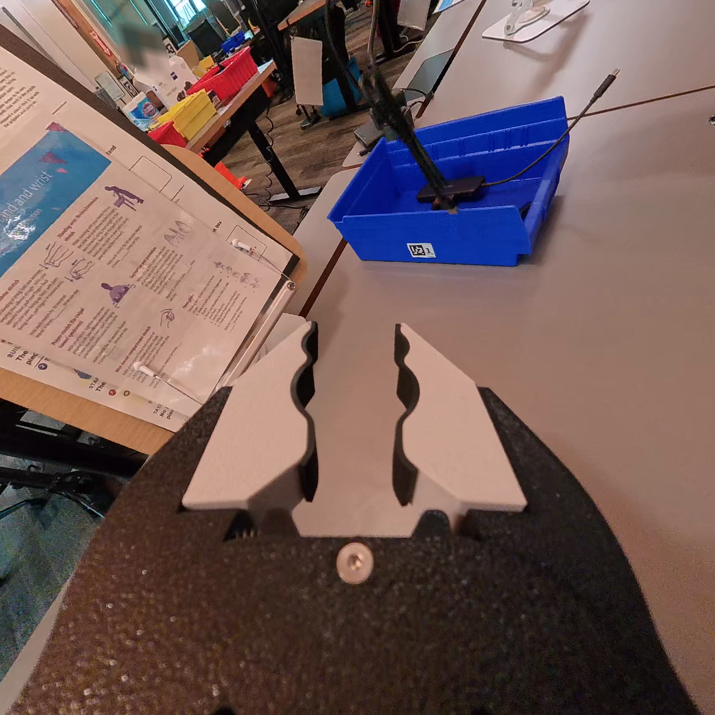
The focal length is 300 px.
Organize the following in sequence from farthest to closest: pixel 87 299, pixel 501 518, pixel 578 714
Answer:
1. pixel 87 299
2. pixel 501 518
3. pixel 578 714

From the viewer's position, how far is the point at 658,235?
1.153 feet

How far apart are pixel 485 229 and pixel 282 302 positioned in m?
0.277

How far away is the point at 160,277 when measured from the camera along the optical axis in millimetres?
354

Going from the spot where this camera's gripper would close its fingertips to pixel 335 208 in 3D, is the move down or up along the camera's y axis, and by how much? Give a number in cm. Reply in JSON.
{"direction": "up", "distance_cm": 22.9}

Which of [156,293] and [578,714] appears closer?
[578,714]

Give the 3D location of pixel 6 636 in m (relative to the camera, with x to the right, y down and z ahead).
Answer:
(-1.653, 1.313, 1.413)

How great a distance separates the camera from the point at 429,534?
0.057m

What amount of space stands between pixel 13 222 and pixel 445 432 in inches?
17.49

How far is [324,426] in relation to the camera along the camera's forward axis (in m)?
0.409

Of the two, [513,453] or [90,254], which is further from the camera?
[90,254]

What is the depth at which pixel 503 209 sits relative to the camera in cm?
33.3

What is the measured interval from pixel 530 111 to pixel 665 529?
505 mm

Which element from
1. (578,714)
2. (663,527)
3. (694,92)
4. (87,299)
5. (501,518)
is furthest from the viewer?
(694,92)

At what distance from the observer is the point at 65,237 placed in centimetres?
31.2

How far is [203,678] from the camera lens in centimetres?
3.9

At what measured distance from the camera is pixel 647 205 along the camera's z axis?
1.239ft

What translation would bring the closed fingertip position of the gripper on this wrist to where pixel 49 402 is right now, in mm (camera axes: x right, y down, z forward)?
(-306, 59, 146)

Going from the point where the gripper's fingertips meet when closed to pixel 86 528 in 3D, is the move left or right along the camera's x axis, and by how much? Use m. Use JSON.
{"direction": "left", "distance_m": 1.400}

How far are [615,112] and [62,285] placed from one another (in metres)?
0.807

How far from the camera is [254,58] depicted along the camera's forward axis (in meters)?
4.078

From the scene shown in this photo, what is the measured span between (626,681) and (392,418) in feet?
1.103

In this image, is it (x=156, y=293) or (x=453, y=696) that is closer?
(x=453, y=696)

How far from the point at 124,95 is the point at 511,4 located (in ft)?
18.224

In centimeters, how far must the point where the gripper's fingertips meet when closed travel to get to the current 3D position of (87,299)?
33.3

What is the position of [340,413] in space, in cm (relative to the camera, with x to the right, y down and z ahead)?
(-2.3, 7.6, 40.8)

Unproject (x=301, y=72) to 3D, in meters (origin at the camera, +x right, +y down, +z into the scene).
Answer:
(-0.506, -2.552, 2.689)
